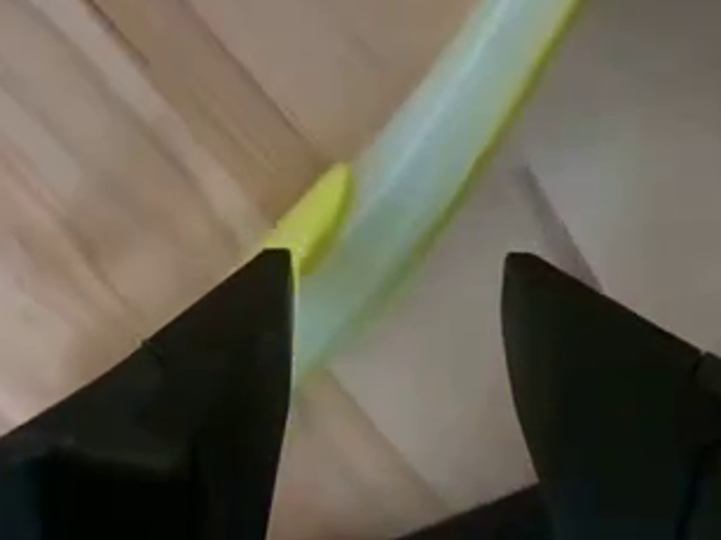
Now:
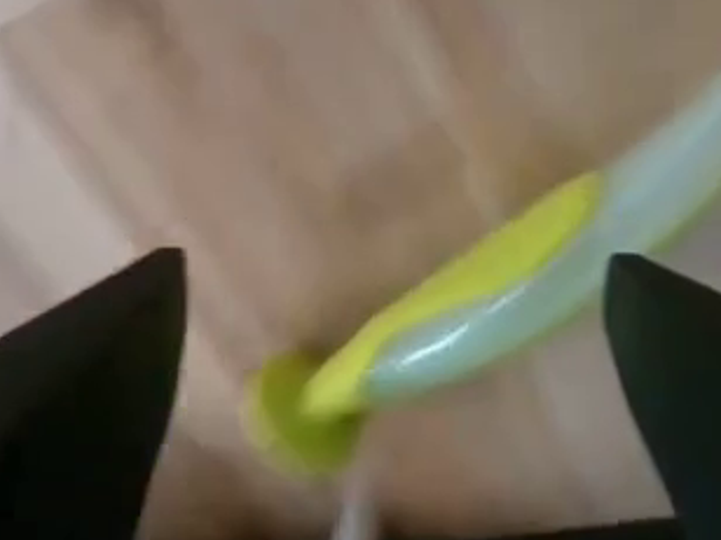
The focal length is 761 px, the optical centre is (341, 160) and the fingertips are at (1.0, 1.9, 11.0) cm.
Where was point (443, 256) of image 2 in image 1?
[207, 273]
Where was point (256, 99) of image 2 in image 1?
out of view
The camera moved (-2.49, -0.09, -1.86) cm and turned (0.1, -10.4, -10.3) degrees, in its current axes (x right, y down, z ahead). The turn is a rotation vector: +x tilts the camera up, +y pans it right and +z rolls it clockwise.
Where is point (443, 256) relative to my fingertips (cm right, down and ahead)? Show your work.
In image 1: (207, 273)
Lens distortion: small
Without the rotation = (207, 273) rotated by (-0.1, 10.4, 10.3) degrees = (328, 259)
Disparity in x = 328 - 443 = -115 px
Pixels from centre = 328 - 341 = -13 px
Depth = (focal length * move right - pixels from centre * move ahead) / disparity = (761 * (-2.49) - (-13) * (-1.86)) / (-115) = (-1894.89 - 24.18) / (-115) = -1919.07 / (-115) = 16.7 cm
Right of the camera = (x - centre x) * depth / focal length = (443 - 341) * 16.7 / 761 = 2.2 cm
Down from the camera = (y - centre y) * depth / focal length = (256 - 160) * 16.7 / 761 = 2.1 cm
Offset = (right, down, depth) - fingertips = (2.2, 2.1, 16.7) - (1.0, 1.9, 11.0) = (1.2, 0.2, 5.7) cm
Between the fingers? no
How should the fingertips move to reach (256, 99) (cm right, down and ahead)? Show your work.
In image 1: out of view, so can't triangulate
Depth ~ 15.3 cm
Right of the camera = (x - centre x) * depth / focal length = (256 - 341) * 15.3 / 761 = -1.7 cm
Down from the camera = (y - centre y) * depth / focal length = (99 - 160) * 15.3 / 761 = -1.2 cm
Offset = (right, down, depth) - fingertips = (-1.7, -1.2, 15.3) - (1.0, 1.9, 11.0) = (-2.7, -3.1, 4.3) cm
Between the fingers? no
